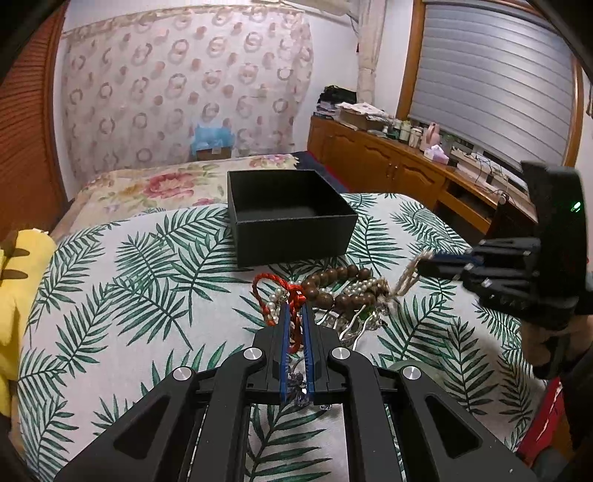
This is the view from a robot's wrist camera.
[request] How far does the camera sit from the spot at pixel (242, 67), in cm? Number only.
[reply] 145.2
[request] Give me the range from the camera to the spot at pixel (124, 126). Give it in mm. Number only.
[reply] 1276
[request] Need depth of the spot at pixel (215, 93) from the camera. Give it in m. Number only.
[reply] 1.529
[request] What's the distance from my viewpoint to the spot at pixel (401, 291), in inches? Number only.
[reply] 8.4
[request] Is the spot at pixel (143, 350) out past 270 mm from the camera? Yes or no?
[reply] No
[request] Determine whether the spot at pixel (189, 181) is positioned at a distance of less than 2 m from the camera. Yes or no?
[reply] Yes
